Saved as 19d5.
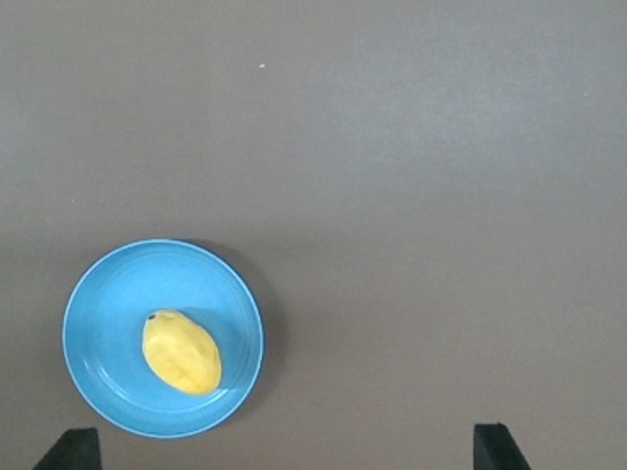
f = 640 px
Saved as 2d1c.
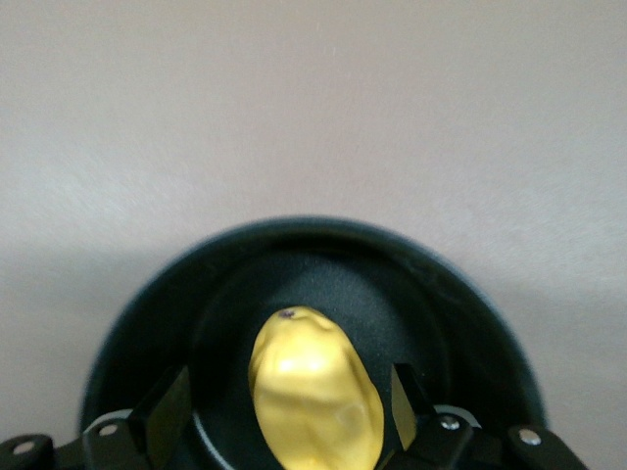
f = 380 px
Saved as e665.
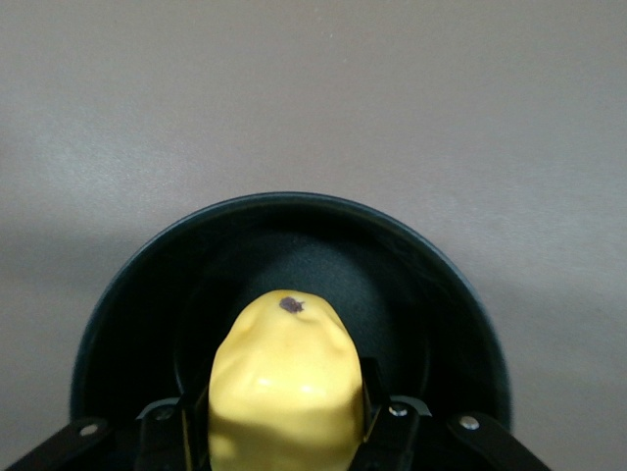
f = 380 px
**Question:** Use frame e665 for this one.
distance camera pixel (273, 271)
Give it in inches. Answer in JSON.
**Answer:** {"value_in": 8.7}

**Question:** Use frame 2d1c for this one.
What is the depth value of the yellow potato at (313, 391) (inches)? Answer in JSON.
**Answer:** {"value_in": 6.6}

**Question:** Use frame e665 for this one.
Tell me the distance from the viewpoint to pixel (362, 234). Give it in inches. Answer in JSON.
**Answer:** {"value_in": 8.0}

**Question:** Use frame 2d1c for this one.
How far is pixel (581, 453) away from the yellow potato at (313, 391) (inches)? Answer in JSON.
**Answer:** {"value_in": 6.4}

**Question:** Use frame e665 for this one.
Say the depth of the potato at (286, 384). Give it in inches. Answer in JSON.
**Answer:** {"value_in": 4.8}

